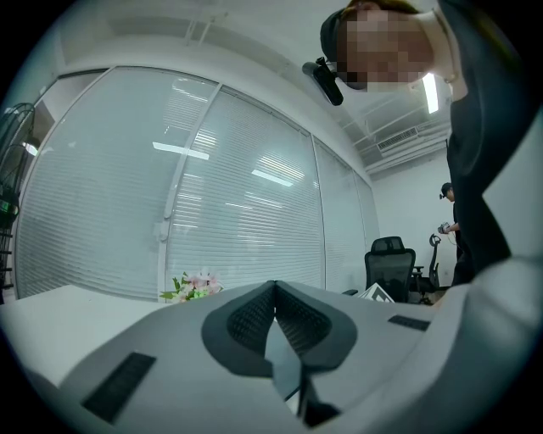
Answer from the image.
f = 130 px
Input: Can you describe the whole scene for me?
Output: This is a wide, fisheye view of a bright indoor room that looks like an office, with a dark gripper in the foreground over a pale surface. Large glass panels with blinds line the back. A person in dark clothing leans in at the upper right, and another person stands farther away on the right.
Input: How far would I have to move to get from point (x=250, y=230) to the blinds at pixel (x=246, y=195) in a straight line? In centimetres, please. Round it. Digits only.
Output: 21
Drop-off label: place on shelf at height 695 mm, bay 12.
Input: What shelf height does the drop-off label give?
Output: The label gives a shelf height of 695 mm.
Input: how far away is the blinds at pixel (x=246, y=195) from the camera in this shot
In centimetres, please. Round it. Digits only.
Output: 73
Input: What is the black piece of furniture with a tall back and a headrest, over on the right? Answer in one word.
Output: Chair
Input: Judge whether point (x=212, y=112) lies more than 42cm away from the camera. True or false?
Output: True.
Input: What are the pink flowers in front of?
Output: The pink flowers are in front of the glass panels with blinds.
